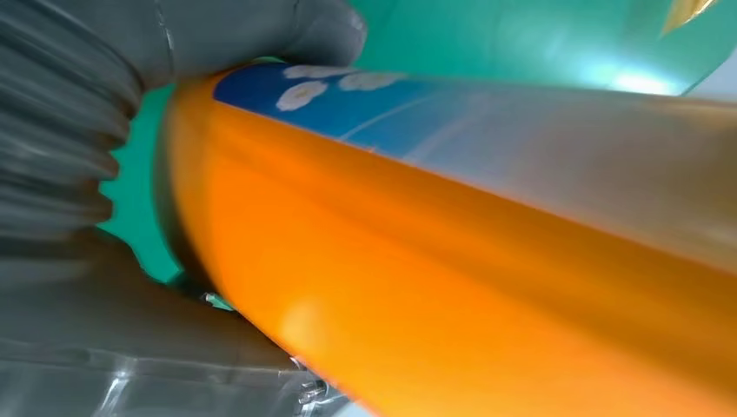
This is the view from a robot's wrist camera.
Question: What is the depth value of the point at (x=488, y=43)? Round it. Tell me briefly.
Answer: From the lens, the point at (x=488, y=43) is about 35 cm away.

